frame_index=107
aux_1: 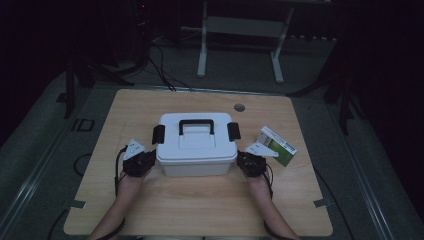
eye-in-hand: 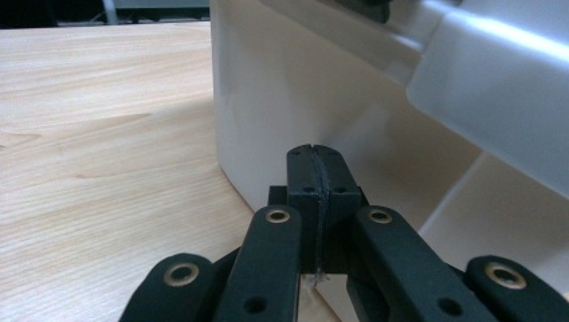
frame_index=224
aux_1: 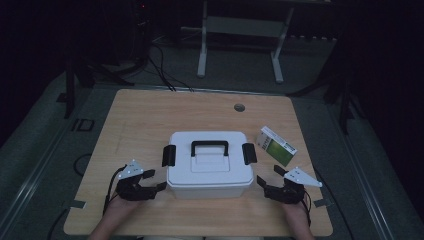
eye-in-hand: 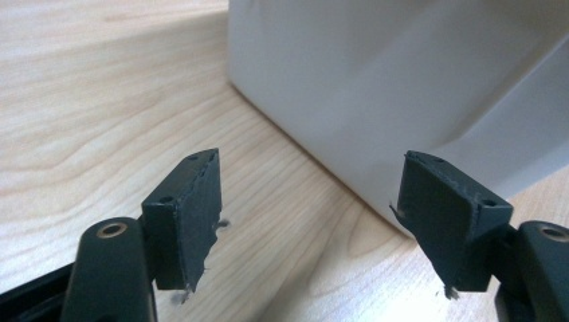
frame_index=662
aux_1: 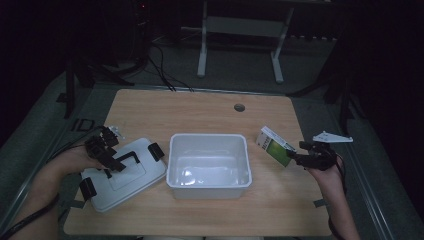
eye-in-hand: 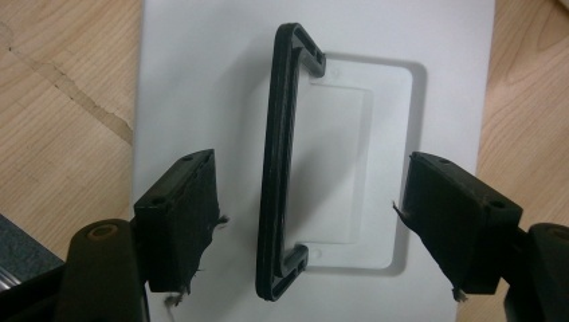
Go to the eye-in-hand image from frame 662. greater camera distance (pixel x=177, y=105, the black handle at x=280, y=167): Pixel x=177, y=105.
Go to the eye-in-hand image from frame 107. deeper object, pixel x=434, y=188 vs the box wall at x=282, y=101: The box wall at x=282, y=101.
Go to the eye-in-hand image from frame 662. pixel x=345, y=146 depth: 15.2 cm.
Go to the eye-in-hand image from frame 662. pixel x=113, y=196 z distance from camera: 17.0 cm.
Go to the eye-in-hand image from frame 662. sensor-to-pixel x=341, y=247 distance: 15.5 cm.
